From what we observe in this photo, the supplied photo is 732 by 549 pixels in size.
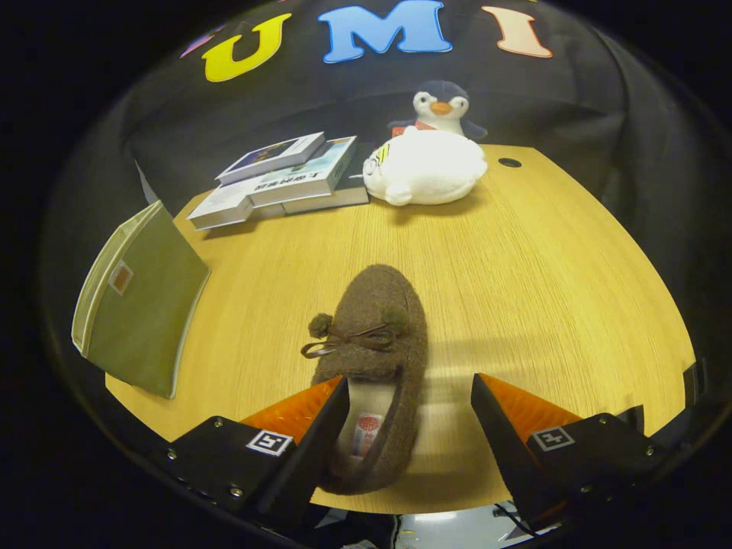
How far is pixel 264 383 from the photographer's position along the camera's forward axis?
24.5 cm

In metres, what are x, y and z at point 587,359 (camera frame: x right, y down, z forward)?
(0.223, 0.101, 0.167)

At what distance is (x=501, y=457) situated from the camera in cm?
6.6

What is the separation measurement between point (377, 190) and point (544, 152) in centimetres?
57.3

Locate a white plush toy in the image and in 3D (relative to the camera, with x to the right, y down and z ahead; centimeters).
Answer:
[425,171], at (7.7, -16.7, 31.9)

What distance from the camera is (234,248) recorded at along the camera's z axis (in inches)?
16.69

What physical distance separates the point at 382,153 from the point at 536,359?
0.39 m

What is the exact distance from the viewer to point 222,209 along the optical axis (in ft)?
1.31

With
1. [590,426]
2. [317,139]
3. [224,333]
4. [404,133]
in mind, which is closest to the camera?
[590,426]

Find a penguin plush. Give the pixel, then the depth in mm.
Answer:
(440, 107), 333 mm

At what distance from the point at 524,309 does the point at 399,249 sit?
0.18 m

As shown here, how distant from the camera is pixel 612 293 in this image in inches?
7.74

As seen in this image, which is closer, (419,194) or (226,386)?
(226,386)

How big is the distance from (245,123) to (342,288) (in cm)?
75.5

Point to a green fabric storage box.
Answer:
(140, 305)

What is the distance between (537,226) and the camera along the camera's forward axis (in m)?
0.30

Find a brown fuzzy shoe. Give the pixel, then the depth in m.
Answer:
(377, 358), 0.165 m

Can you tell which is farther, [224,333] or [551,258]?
[224,333]

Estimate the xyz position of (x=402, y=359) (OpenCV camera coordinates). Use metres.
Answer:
(0.026, 0.072, 0.173)

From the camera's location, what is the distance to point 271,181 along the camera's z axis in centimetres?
42.2

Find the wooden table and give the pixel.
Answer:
[540,290]

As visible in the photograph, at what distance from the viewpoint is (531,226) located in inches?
11.80
